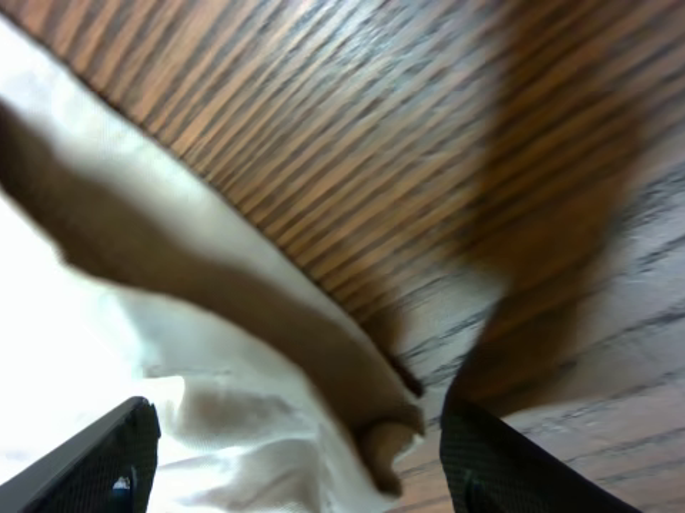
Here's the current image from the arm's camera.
**Question:** Estimate the true distance between point 647,341 and point 203,123. Use a full sentence.
**Answer:** Point 647,341 and point 203,123 sit about 8.4 centimeters from each other.

**Question:** Kindly provide the distance between point 189,101 and point 634,185. Use a full sentence.
**Answer:** Measured point to point, point 189,101 and point 634,185 are 7.0 centimeters apart.

**Question:** distance from camera to point 257,120? Use a full sentence.
**Answer:** Seen from the camera, point 257,120 lies at a depth of 7.7 centimeters.

**Question:** Please tell me the depth of point 406,463 as seen from the camera. Use a full sentence.
**Answer:** The estimated depth of point 406,463 from the camera is 11.2 centimeters.

**Question:** Point 32,197 and point 634,185: which of them is farther from the lens? Use a full sentence.
**Answer:** From the camera's viewpoint, the farther of point 32,197 and point 634,185 is point 32,197.

**Question:** Is it more than 3.2 centimeters from the camera to point 203,123?
**Answer:** Yes

**Question:** Point 647,341 closer than 19 centimeters to the lens?
**Answer:** Yes

**Question:** Along the viewing direction, how far away is point 189,101? Use a full sentence.
**Answer:** From the lens, point 189,101 is about 7.8 centimeters away.

